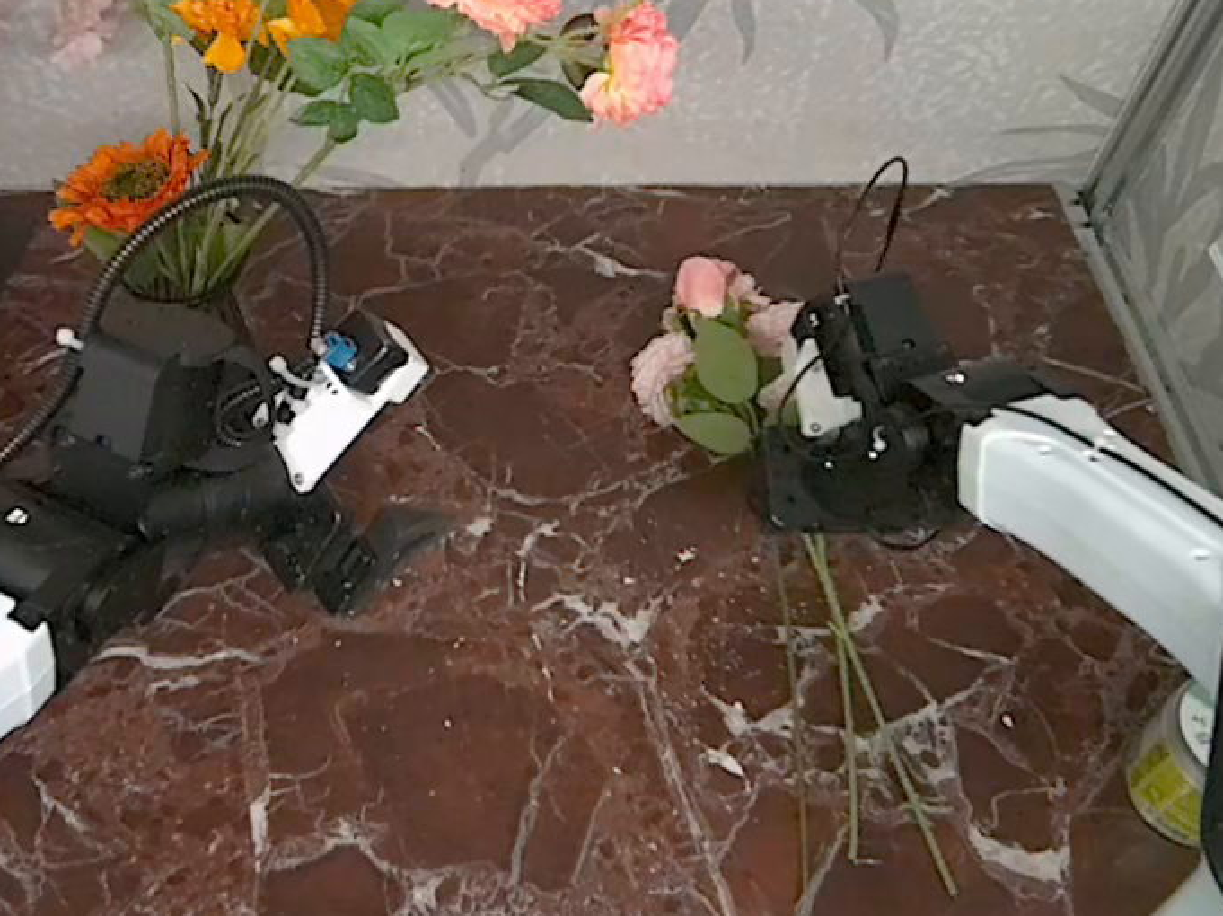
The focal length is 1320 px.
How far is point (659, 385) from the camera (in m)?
1.036
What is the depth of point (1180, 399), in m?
1.147
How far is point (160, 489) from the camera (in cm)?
60.0
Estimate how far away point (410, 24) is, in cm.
73.5
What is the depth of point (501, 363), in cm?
111.1
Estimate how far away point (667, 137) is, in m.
1.237
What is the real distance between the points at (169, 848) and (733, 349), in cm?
54.1
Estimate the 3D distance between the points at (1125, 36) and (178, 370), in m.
0.947
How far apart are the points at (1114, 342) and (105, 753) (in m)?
0.887
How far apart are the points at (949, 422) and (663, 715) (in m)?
0.361
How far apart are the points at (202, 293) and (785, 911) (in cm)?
55.6
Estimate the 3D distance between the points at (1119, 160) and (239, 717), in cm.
92.9
